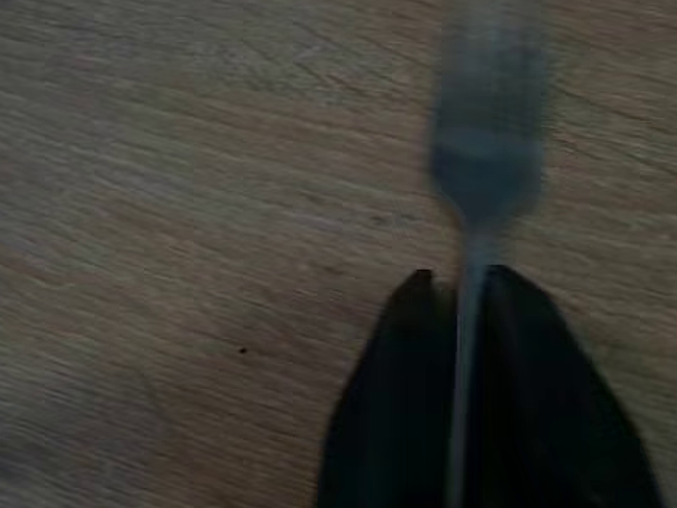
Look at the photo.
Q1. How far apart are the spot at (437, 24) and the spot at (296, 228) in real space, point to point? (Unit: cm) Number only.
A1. 6

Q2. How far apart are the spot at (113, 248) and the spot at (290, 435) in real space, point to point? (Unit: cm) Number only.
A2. 5

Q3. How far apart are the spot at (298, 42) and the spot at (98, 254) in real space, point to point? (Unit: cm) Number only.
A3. 6

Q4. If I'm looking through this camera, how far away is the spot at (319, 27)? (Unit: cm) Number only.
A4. 14

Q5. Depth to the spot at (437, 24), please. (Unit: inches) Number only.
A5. 6

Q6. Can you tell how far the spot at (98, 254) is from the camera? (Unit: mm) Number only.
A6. 123

